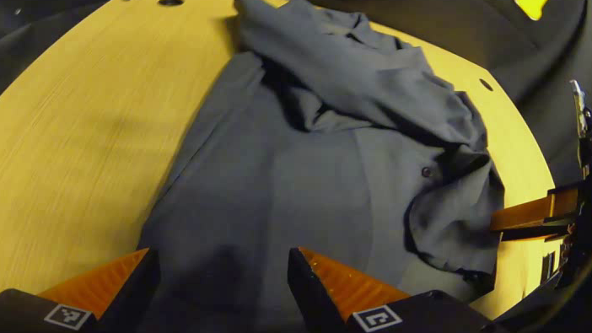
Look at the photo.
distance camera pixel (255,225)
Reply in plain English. Pixel (255,225) sits about 219 millimeters away.
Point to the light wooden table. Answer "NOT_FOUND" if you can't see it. (50,129)
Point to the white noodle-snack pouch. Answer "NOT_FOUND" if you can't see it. NOT_FOUND
